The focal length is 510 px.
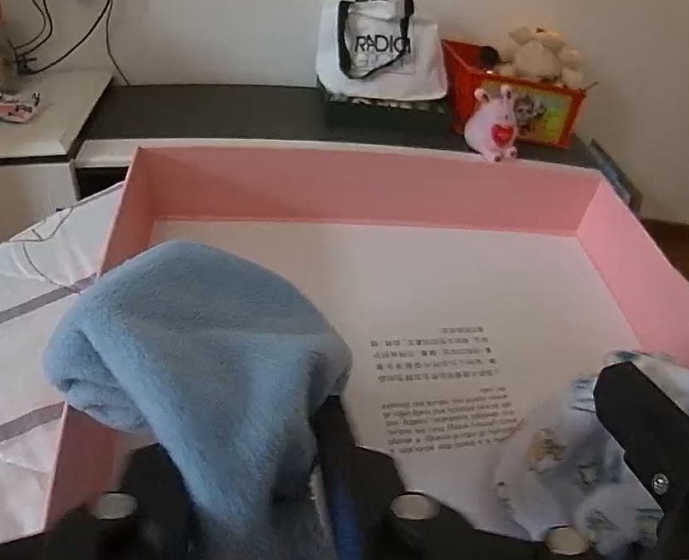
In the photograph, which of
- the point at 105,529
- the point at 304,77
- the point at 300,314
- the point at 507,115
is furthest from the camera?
the point at 304,77

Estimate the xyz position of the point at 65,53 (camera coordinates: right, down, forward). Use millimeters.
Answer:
(-631, -538, 979)

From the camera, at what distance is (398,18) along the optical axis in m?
0.953

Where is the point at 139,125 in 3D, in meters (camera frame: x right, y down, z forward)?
(-0.415, -0.323, 0.962)

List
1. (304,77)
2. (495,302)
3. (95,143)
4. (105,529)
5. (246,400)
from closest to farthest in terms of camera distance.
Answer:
(105,529) → (246,400) → (495,302) → (95,143) → (304,77)

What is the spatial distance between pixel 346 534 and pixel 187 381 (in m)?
0.043

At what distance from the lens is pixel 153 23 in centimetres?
97.9

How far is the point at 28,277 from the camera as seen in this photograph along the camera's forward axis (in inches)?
10.07

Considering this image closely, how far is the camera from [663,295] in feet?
0.822

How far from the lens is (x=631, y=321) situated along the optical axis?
0.273m

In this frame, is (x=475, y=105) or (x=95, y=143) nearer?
(x=95, y=143)

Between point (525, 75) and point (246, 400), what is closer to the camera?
point (246, 400)

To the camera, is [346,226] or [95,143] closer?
[346,226]

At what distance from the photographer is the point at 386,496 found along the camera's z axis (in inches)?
3.35

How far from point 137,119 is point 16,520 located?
975 millimetres

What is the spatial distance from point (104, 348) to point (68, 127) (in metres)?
0.966

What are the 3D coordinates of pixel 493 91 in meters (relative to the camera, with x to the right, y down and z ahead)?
(0.339, -0.406, 1.040)

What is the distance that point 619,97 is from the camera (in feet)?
4.071

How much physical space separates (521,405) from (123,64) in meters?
1.144

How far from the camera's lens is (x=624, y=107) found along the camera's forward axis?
1.265 meters

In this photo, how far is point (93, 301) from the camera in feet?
0.343

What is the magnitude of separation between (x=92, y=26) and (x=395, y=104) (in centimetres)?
70.3

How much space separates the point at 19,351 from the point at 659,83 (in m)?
1.602
